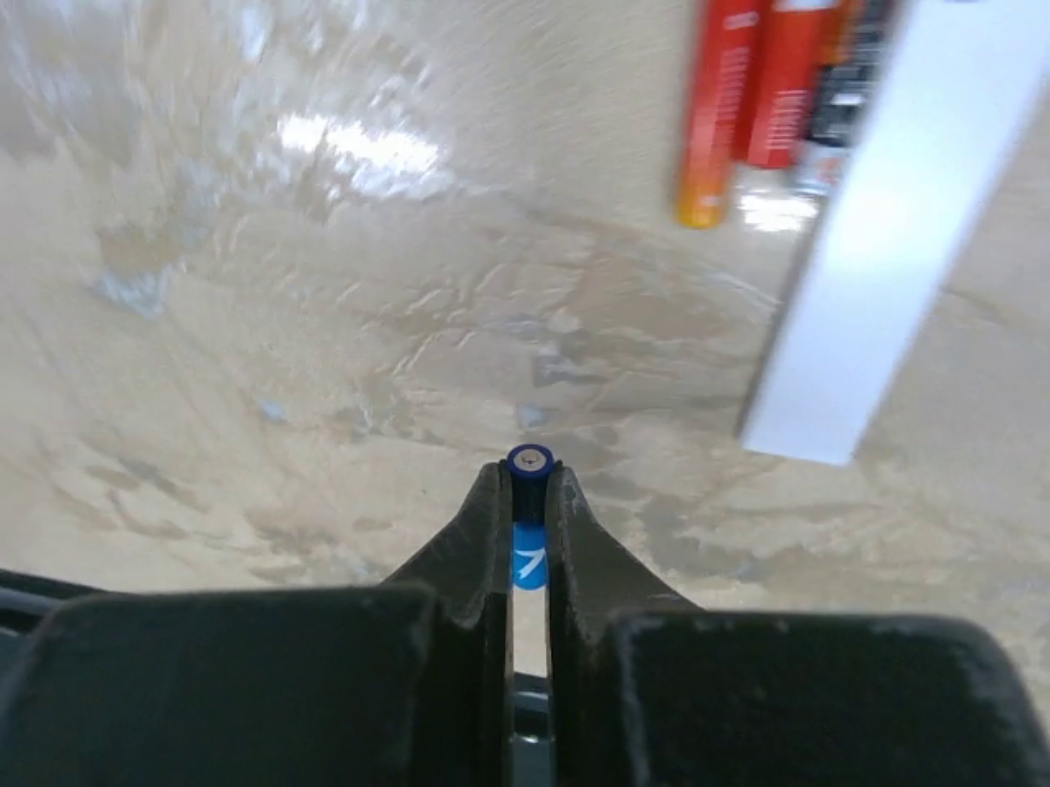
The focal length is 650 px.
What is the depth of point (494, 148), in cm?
13.5
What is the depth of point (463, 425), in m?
0.180
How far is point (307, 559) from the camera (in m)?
0.224
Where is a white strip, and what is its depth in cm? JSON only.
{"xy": [954, 105], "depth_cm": 11.5}
